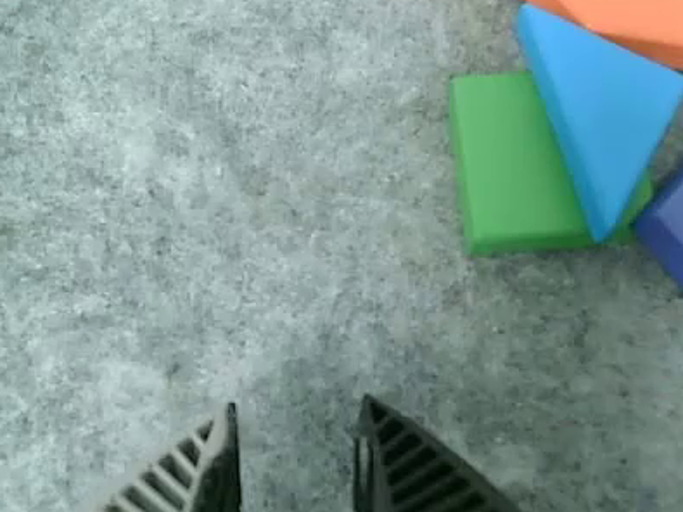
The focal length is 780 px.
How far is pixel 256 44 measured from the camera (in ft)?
0.551

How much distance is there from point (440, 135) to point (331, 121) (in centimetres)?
2.2

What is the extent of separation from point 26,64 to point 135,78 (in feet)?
0.078

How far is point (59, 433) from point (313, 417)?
0.048m

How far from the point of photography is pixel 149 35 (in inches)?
6.68

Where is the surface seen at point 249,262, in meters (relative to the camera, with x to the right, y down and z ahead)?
(-0.018, 0.001, 0.152)

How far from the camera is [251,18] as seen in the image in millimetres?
170

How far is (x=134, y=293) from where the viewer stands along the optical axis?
151mm

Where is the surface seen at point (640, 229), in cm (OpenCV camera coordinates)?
(5.6, -0.5, 14.9)

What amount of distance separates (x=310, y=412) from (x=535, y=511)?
44 mm

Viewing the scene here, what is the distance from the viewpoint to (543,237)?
5.63 inches

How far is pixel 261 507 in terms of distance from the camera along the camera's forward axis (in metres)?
0.137

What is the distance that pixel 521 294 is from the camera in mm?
149

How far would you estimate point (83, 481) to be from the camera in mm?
140

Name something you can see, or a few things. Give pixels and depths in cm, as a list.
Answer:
- green square (507,165): 14.6 cm
- light blue triangle (600,97): 14.2 cm
